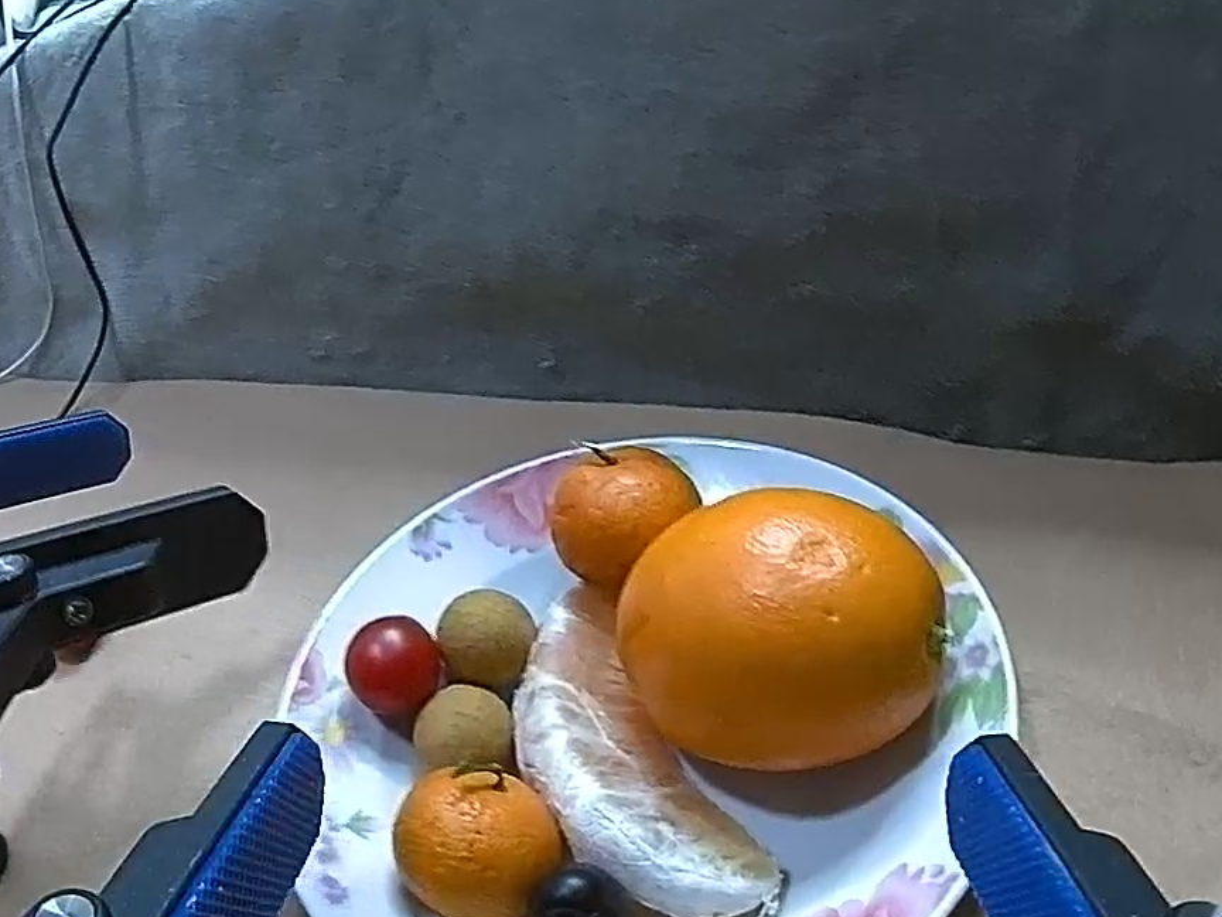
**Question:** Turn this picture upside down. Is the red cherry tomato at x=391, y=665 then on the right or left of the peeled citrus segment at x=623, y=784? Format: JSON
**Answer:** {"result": "right"}

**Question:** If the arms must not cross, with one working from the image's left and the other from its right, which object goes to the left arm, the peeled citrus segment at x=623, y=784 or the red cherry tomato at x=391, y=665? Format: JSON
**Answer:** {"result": "the red cherry tomato"}

